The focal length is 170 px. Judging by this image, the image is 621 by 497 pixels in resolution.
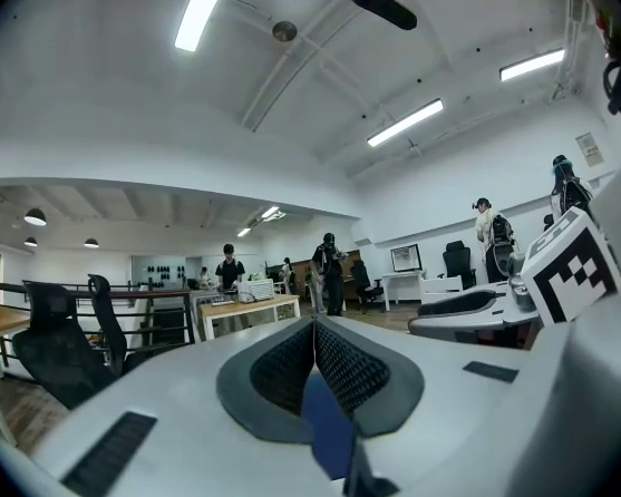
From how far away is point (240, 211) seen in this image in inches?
188.72

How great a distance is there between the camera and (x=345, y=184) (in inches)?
135.27

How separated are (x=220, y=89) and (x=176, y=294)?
2.446m

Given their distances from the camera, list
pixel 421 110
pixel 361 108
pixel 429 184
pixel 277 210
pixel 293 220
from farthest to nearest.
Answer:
pixel 293 220, pixel 277 210, pixel 429 184, pixel 361 108, pixel 421 110

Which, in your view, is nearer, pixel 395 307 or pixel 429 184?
pixel 429 184

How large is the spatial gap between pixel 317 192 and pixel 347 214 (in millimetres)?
860

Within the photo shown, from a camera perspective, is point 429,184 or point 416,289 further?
point 416,289

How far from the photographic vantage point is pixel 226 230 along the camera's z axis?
5.066 meters

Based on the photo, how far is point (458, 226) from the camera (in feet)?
7.753

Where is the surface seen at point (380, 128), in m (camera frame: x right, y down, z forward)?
(1.169, -1.948, 2.242)

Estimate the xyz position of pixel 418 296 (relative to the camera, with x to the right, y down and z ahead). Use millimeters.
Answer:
(2158, 1003, 3004)

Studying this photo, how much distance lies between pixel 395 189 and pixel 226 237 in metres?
4.892

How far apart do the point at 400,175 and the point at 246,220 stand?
4.561 m

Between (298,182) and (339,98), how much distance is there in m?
1.401

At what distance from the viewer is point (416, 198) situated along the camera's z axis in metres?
2.810

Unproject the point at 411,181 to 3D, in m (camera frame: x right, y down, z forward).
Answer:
(1.982, -1.281, 2.817)

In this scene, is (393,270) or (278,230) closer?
(393,270)

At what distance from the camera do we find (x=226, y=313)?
5.060 feet

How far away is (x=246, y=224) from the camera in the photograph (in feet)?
16.645

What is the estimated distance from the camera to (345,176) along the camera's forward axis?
3498 mm

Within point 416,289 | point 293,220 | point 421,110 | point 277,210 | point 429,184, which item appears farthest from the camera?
point 293,220

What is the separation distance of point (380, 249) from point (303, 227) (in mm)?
2569

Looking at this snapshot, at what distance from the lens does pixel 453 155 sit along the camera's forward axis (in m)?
2.174
